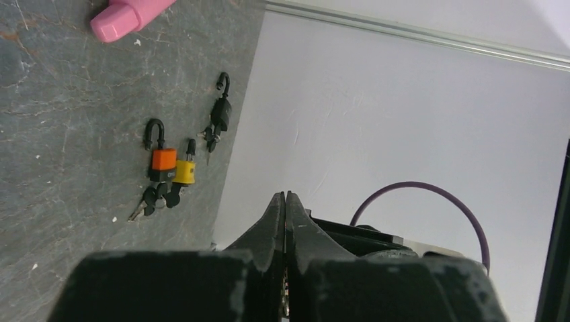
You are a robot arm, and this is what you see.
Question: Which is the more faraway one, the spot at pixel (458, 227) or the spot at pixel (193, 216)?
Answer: the spot at pixel (458, 227)

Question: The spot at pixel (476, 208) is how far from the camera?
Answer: about 82.4 cm

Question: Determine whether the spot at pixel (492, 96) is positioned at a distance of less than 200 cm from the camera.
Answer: yep

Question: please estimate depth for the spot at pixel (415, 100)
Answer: about 83.8 cm

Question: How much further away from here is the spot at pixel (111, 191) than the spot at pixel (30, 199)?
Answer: about 9.6 cm

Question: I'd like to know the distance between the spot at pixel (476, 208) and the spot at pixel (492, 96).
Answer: about 32.4 cm

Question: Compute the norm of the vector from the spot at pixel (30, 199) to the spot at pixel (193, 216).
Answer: about 39.5 cm

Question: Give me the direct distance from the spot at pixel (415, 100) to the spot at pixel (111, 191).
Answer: about 79.0 cm

